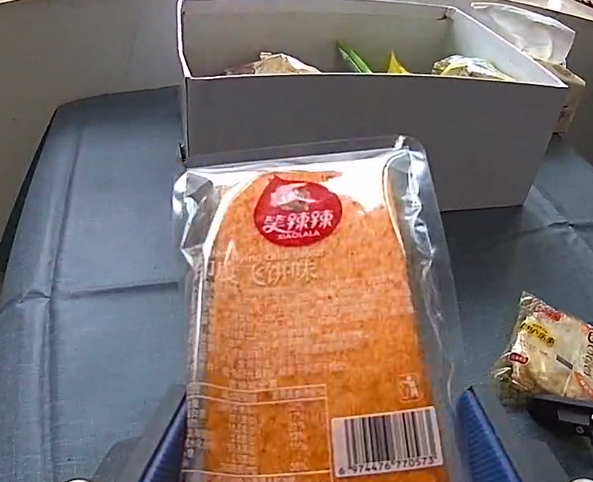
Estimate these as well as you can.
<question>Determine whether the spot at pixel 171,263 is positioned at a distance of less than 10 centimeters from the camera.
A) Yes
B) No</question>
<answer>B) No</answer>
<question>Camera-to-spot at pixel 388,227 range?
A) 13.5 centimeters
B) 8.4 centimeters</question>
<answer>A) 13.5 centimeters</answer>
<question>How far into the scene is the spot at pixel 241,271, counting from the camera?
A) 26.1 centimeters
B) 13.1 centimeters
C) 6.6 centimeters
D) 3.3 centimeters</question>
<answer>B) 13.1 centimeters</answer>
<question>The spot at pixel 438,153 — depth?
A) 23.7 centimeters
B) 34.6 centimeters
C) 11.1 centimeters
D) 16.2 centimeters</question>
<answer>B) 34.6 centimeters</answer>
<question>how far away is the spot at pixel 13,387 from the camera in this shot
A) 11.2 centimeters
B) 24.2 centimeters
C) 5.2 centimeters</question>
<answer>B) 24.2 centimeters</answer>
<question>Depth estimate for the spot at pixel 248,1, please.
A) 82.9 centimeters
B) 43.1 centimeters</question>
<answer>B) 43.1 centimeters</answer>
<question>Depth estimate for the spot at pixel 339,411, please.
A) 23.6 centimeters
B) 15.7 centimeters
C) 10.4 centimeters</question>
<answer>C) 10.4 centimeters</answer>
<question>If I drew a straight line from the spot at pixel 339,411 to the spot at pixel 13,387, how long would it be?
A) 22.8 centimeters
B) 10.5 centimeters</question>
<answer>A) 22.8 centimeters</answer>
